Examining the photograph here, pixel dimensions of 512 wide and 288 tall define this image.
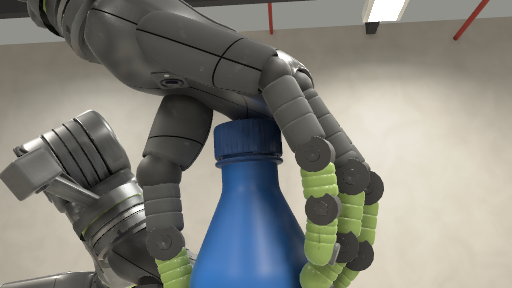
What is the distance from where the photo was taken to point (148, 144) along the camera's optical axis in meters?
0.225

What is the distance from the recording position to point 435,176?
4.619 meters

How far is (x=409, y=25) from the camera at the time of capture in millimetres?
4982

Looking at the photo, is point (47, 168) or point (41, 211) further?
point (41, 211)

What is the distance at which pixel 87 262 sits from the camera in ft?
15.483

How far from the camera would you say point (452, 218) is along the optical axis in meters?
4.519

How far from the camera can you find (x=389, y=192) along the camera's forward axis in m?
4.622

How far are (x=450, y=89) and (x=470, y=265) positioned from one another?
180.3 cm

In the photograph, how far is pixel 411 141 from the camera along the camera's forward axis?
15.462ft

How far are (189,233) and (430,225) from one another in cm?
244.2

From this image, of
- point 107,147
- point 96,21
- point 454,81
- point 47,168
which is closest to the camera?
point 96,21

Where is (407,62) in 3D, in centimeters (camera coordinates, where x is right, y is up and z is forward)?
(163.8, 88.1, 489.5)

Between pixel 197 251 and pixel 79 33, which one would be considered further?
pixel 197 251

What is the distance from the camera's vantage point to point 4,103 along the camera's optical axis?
16.982ft

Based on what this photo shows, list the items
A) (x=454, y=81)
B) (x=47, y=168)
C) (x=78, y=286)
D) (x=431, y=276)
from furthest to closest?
(x=454, y=81), (x=431, y=276), (x=78, y=286), (x=47, y=168)

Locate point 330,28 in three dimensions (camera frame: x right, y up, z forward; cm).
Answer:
(83.1, 128.8, 504.9)

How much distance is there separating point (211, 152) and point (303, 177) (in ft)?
15.465

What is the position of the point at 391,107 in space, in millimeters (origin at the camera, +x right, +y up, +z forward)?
(1438, 387, 4805)

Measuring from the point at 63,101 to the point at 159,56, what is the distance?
539.5 centimetres

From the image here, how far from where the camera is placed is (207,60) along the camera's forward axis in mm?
181

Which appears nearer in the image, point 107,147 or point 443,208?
point 107,147

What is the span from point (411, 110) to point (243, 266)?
4896mm

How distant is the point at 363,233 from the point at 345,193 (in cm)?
2.6
